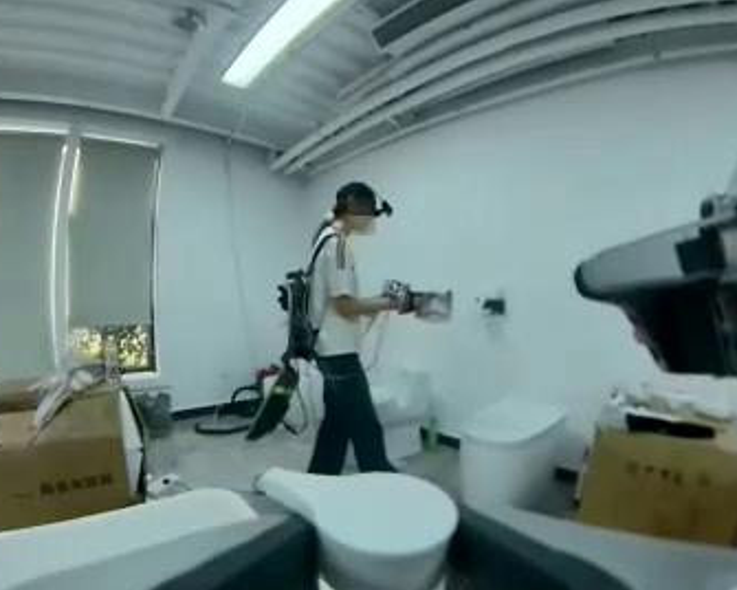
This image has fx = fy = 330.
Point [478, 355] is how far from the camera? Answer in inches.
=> 84.7in.
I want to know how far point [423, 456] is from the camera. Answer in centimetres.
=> Point [423, 456] sits about 211.5cm away.
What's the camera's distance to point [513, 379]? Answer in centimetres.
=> 196.3cm or so.
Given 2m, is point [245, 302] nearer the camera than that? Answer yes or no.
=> No.
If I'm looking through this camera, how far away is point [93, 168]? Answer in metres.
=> I'd estimate 2.316m.
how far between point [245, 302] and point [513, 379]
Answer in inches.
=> 97.9in or so.
